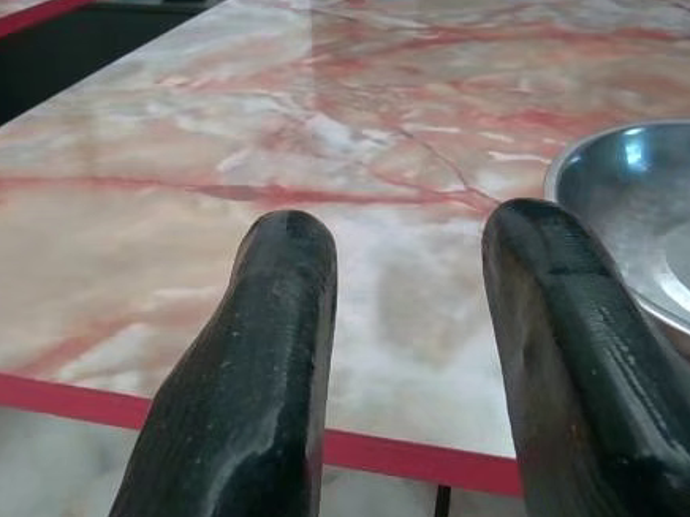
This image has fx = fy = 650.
Straight-line distance, the surface at (15, 293) to the surface at (442, 225): 19.2 centimeters.
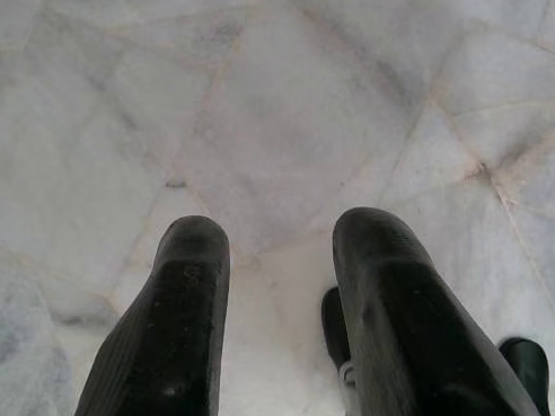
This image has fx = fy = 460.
Straight-line distance, the surface at (141, 152) to the surface at (98, 160): 7.0 centimeters.
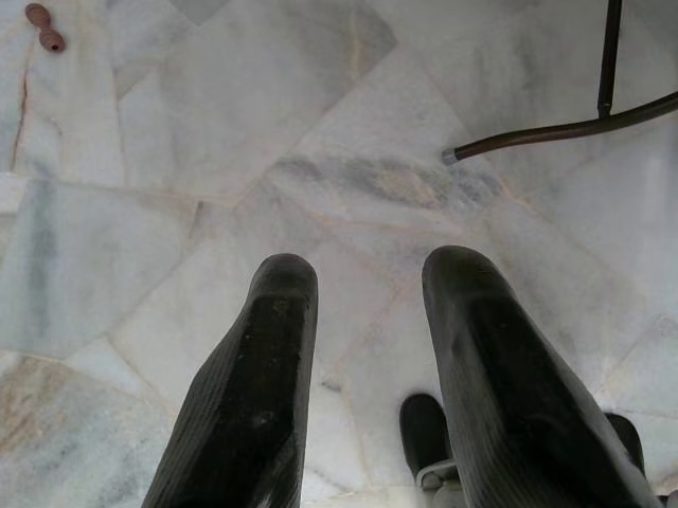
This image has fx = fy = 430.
Straight-line distance, the surface at (123, 53) to the surface at (431, 260): 97.4 centimeters.
